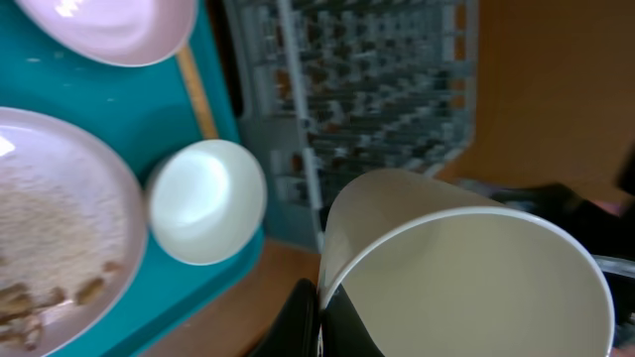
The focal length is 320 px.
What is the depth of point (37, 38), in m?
0.23
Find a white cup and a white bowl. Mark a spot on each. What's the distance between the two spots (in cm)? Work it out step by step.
White cup: at (472, 283), depth ≈ 13.1 cm
White bowl: at (208, 187), depth ≈ 33.6 cm
Offset in the image plane ≈ 18.1 cm
Depth offset = 33.6 − 13.1 = 20.5 cm
Straight-line distance = √(offset in the image plane² + depth offset²) = √(18.1² + 20.5²) = 27.3 cm
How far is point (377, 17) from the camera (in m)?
0.49
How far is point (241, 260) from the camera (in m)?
0.39
